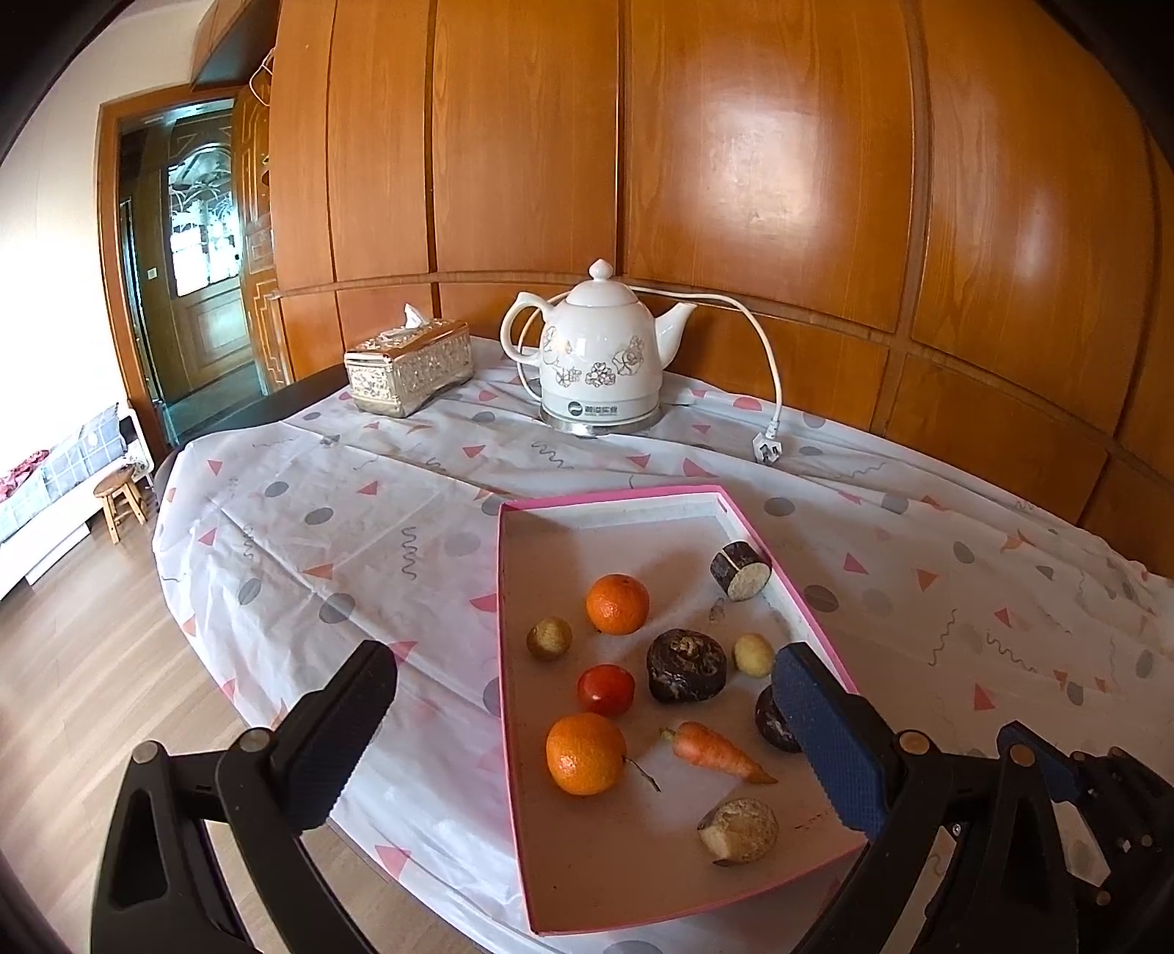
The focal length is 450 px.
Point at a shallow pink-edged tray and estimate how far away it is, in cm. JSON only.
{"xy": [613, 859], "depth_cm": 16.1}
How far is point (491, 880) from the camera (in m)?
0.158
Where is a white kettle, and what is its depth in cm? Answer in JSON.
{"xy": [601, 356], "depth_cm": 45.7}
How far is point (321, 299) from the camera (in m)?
0.914
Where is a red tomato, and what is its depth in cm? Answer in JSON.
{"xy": [605, 687], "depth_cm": 22.0}
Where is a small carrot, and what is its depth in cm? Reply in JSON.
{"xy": [695, 743], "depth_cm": 19.4}
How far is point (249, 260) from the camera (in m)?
1.616
